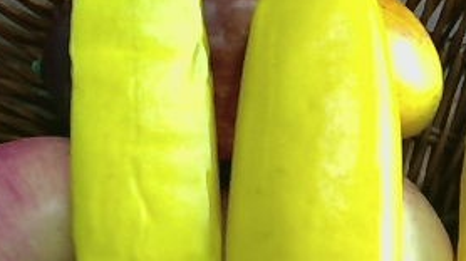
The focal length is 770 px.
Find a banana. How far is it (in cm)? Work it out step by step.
Location: (141, 114)
Opposite edges: (73, 172), (217, 169)
Size in pixels = √((217 − 73)² + (172 − 169)²) = 144 px
Actual size ≈ 3.3 cm
Depth = focal length × actual size ÷ size in pixels = 770 × 3.3 ÷ 144 = 17.6 cm
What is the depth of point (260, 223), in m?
0.172
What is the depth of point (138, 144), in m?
0.179
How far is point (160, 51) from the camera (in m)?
0.186
